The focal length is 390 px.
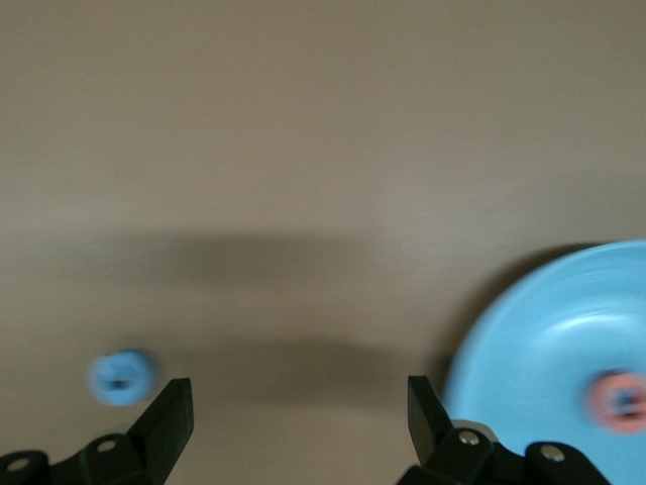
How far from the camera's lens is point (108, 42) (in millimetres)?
241

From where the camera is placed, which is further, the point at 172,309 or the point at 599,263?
the point at 172,309

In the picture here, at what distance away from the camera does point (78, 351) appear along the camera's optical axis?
0.781 ft

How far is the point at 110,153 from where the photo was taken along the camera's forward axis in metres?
0.24

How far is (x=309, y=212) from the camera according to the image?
0.761 ft

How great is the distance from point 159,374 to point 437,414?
7.07 inches

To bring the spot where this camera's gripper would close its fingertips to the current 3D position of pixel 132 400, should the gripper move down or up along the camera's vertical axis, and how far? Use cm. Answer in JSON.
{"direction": "down", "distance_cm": 3.3}

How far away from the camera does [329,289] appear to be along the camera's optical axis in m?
0.23

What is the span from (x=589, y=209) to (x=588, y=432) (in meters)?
0.12

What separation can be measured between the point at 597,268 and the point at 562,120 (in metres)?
0.09

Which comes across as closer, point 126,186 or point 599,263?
point 599,263

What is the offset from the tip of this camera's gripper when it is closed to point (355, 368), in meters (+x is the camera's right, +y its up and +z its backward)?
(0.029, -0.013, -0.064)

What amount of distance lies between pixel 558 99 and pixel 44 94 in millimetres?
312

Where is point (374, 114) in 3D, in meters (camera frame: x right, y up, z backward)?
(0.029, 0.077, -0.231)

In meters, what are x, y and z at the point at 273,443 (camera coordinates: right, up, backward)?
(-0.031, -0.118, -0.230)

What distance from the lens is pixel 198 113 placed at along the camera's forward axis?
23.7 cm

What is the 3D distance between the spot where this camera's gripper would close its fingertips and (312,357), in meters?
0.07

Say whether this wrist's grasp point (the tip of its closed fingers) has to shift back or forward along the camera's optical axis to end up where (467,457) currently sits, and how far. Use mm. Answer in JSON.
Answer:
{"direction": "back", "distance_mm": 66}

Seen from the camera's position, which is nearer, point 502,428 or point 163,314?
point 502,428

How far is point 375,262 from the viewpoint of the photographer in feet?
0.75

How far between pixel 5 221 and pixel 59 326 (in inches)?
2.93

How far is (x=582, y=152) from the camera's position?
0.733 feet

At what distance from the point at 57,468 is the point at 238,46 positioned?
224 millimetres

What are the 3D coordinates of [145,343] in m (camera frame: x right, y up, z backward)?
(-0.109, -0.060, -0.236)

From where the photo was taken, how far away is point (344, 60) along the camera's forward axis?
23.2 centimetres
